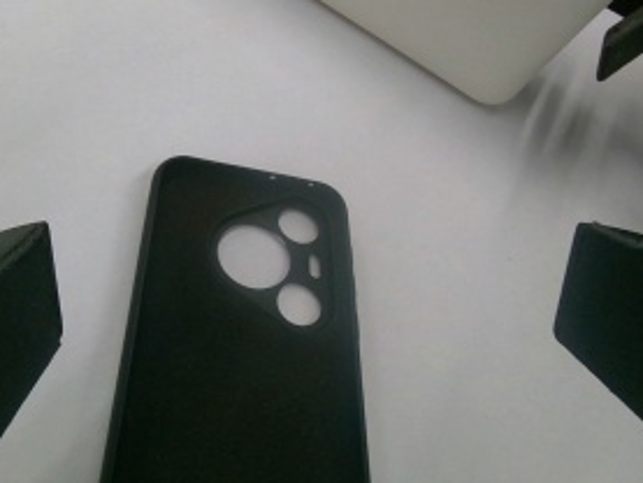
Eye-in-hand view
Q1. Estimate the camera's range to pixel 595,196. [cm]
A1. It's 30.2 cm away.

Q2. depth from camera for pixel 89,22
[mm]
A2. It's about 225 mm away.

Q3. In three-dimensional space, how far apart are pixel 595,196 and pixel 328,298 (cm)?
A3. I get 18.9 cm.

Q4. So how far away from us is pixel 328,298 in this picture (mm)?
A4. About 194 mm.

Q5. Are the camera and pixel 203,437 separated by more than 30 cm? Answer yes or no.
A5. No

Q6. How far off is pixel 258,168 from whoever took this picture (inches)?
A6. Looks like 8.6 in.

